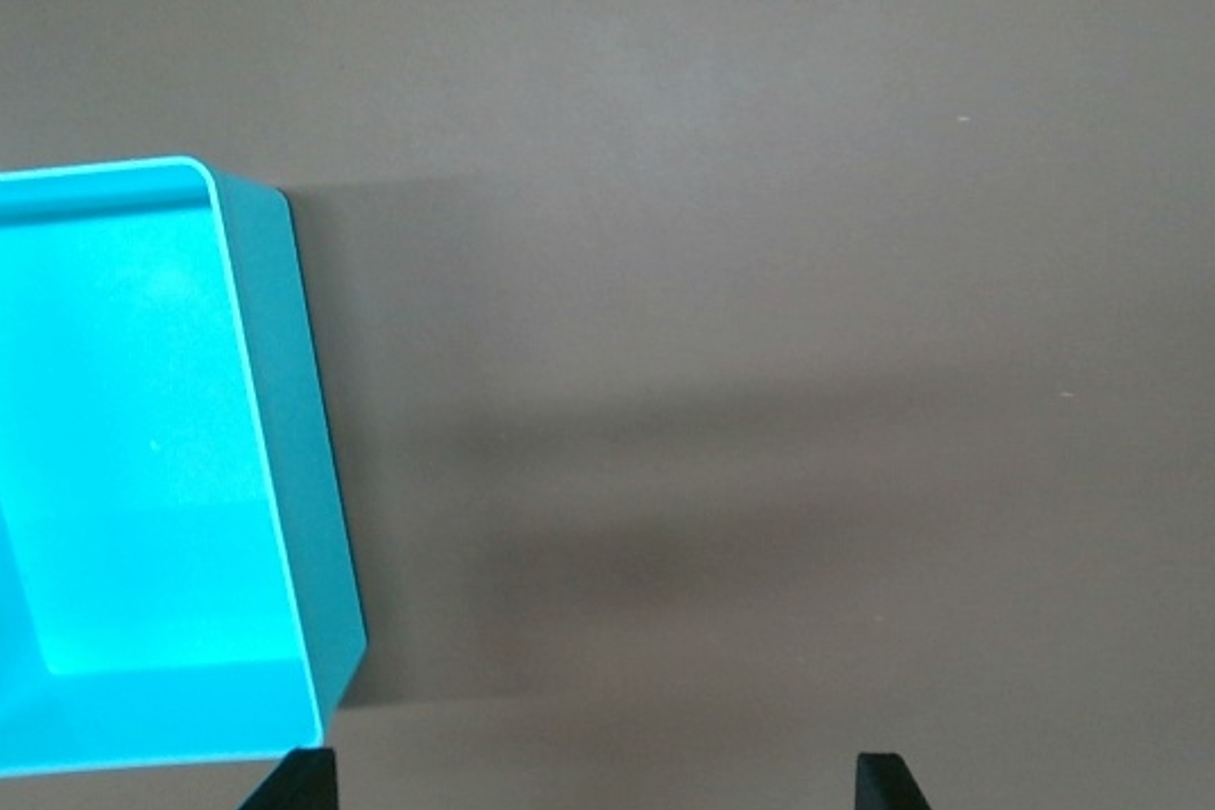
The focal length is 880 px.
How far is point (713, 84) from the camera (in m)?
0.51
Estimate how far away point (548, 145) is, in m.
0.51
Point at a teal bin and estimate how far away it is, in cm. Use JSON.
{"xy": [143, 593], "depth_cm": 58.2}
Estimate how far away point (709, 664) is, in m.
0.59
